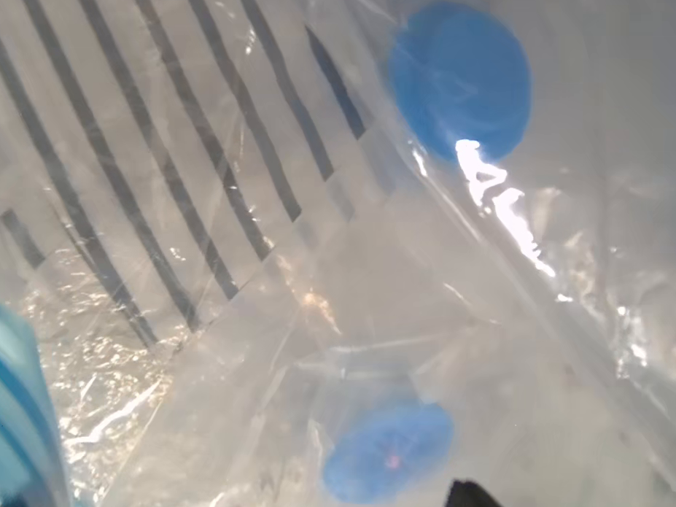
| distance camera to pixel (327, 381) | 20.8 cm |
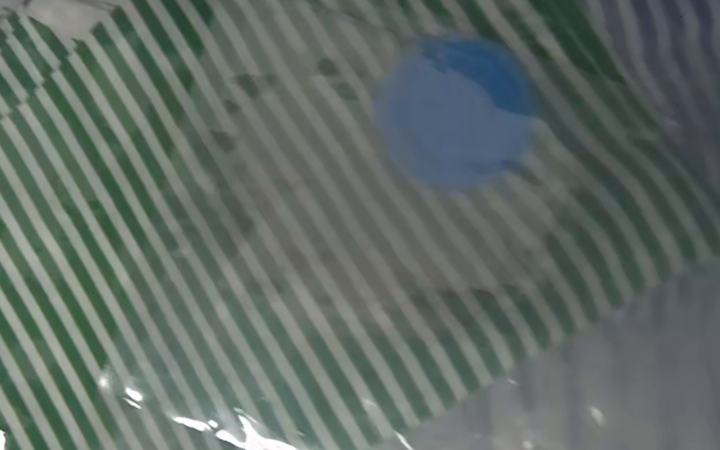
| distance camera to pixel (173, 113) | 22.8 cm |
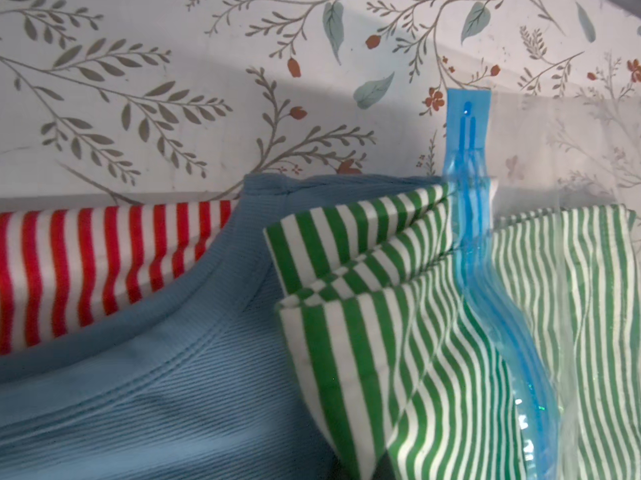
| distance camera to pixel (549, 91) | 22.6 cm |
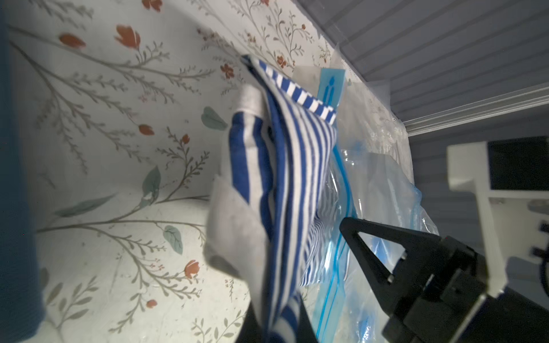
| distance camera to pixel (67, 70) | 11.7 cm |
